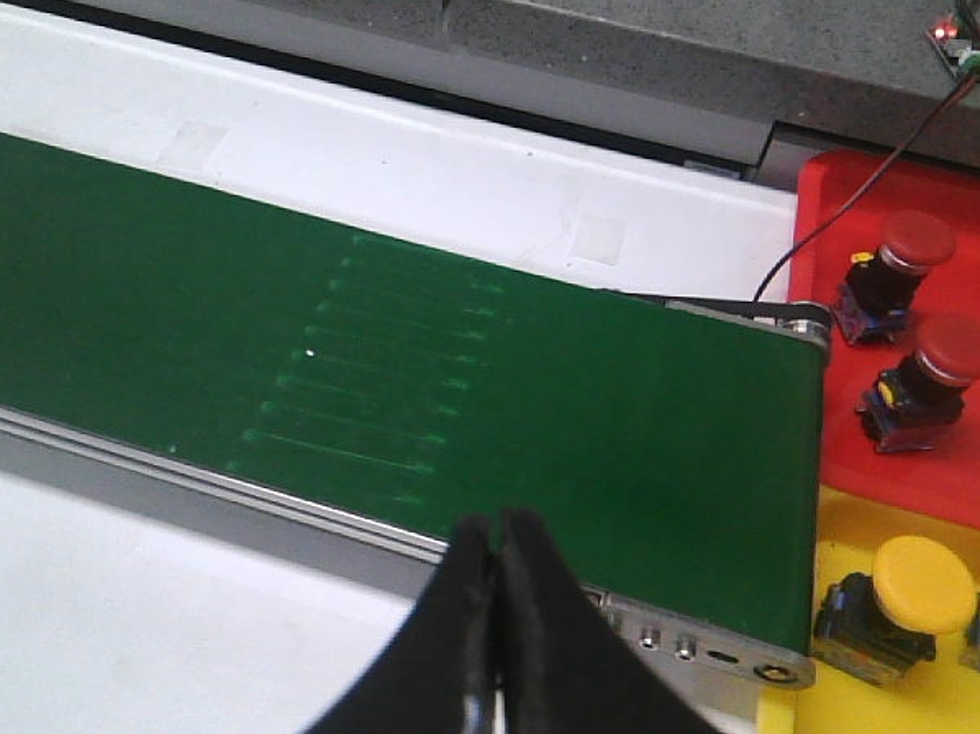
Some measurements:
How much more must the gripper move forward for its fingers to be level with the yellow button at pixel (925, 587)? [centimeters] 15.7
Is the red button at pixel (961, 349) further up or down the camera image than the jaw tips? up
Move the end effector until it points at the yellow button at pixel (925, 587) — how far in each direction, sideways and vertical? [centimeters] right by 15.7 and down by 11.6
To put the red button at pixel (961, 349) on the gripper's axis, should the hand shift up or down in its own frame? down
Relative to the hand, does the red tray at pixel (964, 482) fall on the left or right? right
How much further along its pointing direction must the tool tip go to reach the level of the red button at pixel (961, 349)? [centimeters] 25.2
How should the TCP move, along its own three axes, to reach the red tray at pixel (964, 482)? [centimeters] right by 23.7, down by 13.6 and forward by 27.1
